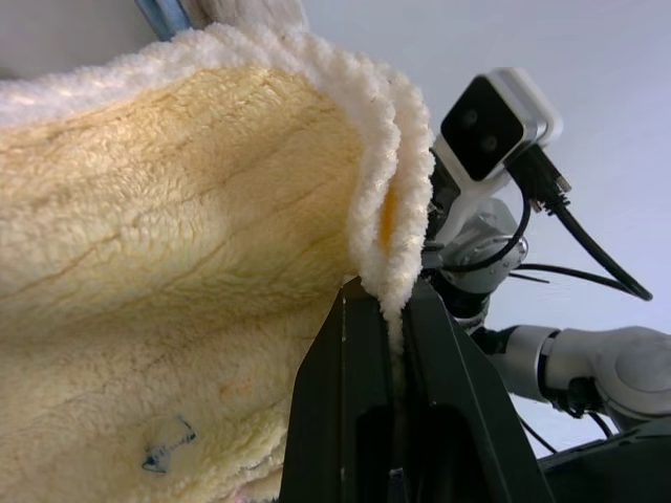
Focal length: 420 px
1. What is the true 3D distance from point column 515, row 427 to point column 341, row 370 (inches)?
About 1.1 in
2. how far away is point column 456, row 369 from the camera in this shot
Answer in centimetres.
About 6.7 cm
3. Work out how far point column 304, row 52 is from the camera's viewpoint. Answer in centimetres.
About 9.2 cm
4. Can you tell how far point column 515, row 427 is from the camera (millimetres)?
About 61 mm
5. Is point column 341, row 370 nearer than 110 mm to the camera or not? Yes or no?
Yes
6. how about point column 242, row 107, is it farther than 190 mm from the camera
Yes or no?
No
